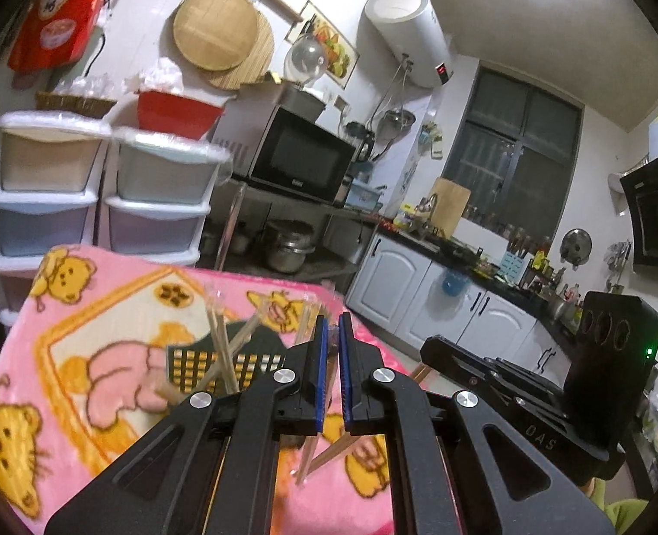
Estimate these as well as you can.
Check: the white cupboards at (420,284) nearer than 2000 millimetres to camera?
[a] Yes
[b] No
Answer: a
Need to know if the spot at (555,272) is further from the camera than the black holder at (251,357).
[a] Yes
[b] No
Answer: a
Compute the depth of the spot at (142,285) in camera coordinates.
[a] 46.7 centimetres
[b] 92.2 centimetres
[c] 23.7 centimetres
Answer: a
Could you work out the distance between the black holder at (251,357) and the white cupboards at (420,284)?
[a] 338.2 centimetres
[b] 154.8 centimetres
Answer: b
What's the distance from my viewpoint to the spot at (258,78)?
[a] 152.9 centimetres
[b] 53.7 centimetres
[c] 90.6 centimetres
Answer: c
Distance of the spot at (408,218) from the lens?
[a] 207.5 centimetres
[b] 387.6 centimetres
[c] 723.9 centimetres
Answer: a
